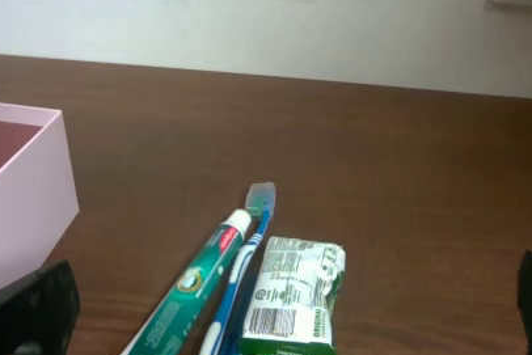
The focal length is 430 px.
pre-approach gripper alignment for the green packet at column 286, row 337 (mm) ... right by 3, down by 130
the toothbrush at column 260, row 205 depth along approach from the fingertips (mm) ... 224
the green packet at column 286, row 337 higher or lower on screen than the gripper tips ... lower
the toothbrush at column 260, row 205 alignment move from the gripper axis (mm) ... left by 19, down by 135
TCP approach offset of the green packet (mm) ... 91
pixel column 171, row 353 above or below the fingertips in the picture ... below
